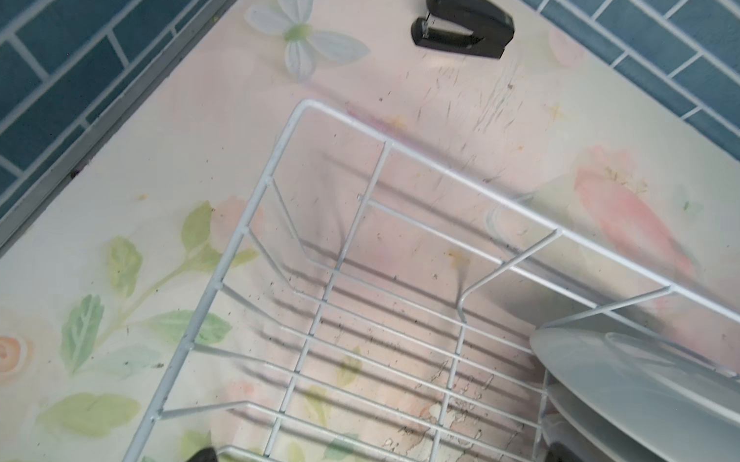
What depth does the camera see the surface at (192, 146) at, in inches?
I'd estimate 11.3 in.
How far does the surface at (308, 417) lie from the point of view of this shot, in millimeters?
About 233 mm from the camera.
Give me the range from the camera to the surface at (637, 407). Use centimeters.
15.1 cm, roughly.
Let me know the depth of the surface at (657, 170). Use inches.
I'd say 15.7 in.
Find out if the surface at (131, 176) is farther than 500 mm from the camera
No
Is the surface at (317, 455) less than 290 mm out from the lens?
Yes
